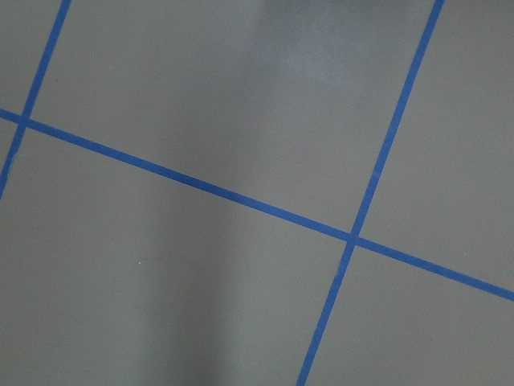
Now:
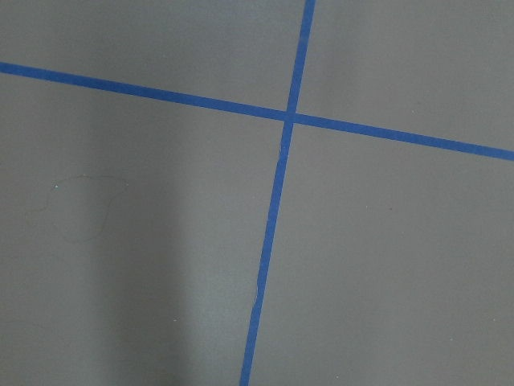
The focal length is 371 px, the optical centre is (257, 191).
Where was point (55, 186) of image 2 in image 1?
[137, 263]
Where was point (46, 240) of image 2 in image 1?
[118, 307]
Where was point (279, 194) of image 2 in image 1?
[330, 305]
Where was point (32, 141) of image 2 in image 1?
[127, 221]
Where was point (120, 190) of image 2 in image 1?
[192, 276]
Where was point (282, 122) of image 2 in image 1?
[344, 242]
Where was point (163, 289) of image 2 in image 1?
[209, 372]
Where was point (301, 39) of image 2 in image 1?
[374, 174]
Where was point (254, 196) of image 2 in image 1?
[307, 303]
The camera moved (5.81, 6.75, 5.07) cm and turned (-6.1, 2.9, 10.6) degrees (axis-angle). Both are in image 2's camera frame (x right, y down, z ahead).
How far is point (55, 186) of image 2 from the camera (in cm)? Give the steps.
Match in image 1: (137, 263)
Lens distortion: small
With the camera's turn undone = (137, 263) rotated by (6.1, -2.9, -10.6) degrees = (130, 246)
Parallax in x = 130 - 55 = 75 px
Pixels from centre = 130 - 257 = -127 px
Depth = (focal length · move right - pixels from centre · move ahead) / parallax = (371 · 5.81 - (-127) · 5.07) / 75 = (2155.51 - (-643.89)) / 75 = 2799.4 / 75 = 37.3 cm
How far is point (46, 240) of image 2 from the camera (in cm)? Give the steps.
Match in image 1: (118, 307)
Lens distortion: small
With the camera's turn undone = (118, 307) rotated by (6.1, -2.9, -10.6) degrees = (121, 292)
Parallax in x = 121 - 46 = 75 px
Pixels from centre = 121 - 257 = -136 px
Depth = (focal length · move right - pixels from centre · move ahead) / parallax = (371 · 5.81 - (-136) · 5.07) / 75 = (2155.51 - (-689.52)) / 75 = 2845.03 / 75 = 37.9 cm
